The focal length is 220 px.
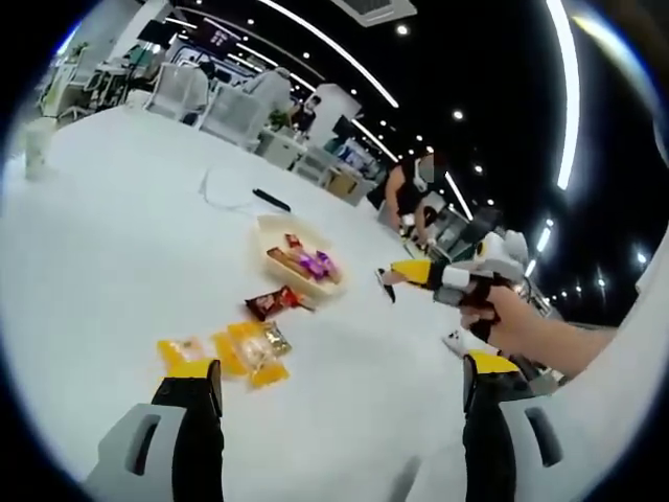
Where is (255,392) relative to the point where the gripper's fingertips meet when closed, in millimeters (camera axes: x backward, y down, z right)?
(-48, 79, -76)

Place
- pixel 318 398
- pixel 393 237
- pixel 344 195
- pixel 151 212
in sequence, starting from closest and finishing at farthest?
1. pixel 318 398
2. pixel 151 212
3. pixel 393 237
4. pixel 344 195

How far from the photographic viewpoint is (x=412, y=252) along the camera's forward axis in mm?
1382

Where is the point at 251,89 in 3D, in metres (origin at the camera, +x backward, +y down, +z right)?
(-1.481, -1.517, -0.792)

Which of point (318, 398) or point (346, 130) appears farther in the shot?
point (346, 130)

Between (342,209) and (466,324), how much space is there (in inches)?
35.91

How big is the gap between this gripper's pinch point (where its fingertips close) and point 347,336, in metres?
0.23

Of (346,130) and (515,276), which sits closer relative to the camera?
(515,276)

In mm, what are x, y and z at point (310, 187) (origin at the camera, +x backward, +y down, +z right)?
(-1037, -332, -133)

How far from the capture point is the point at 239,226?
1.251 ft

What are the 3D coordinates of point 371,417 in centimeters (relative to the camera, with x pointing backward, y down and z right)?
(-22.3, 20.3, 4.2)

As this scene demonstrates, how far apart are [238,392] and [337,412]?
0.11 m

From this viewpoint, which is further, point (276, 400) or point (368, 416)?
point (368, 416)

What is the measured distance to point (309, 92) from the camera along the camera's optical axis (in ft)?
15.49

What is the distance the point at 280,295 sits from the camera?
0.29 metres

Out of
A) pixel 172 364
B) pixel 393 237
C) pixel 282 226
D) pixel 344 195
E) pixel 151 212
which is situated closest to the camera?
pixel 172 364

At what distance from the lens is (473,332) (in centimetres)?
25.0

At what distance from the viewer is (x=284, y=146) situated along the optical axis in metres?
2.48

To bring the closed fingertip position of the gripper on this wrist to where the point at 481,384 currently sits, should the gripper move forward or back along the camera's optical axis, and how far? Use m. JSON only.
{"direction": "back", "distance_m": 0.056}

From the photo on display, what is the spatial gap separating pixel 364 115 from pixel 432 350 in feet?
19.23

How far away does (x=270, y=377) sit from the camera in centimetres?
19.4

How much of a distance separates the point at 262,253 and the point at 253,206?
0.20 meters

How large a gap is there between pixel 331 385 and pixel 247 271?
0.20 meters

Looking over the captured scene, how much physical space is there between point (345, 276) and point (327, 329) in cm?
16.7

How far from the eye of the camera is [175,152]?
1.370ft

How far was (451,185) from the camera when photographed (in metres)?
4.73

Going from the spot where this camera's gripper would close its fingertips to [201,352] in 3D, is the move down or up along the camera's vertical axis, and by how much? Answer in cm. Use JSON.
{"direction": "down", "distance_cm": 3.2}
